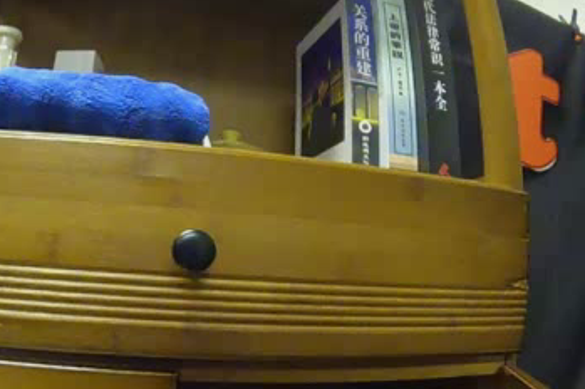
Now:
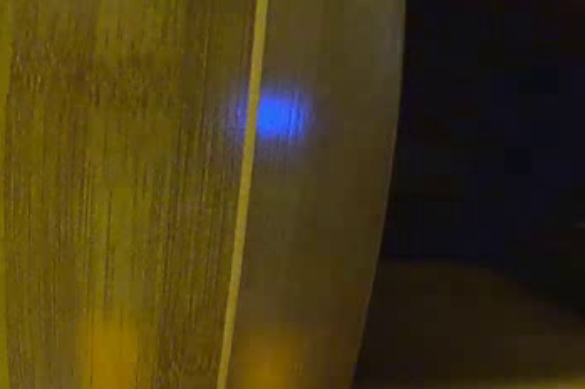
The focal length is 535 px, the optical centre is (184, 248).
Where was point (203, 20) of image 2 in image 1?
out of view
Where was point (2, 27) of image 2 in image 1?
out of view
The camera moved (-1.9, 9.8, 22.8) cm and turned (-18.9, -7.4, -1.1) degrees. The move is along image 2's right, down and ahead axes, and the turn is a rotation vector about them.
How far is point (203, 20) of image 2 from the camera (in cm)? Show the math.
Match in image 1: out of view, so can't triangulate
Estimated depth ≈ 11.6 cm
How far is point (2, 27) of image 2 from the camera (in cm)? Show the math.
Match in image 1: out of view, so can't triangulate
Estimated depth ≈ 11.5 cm
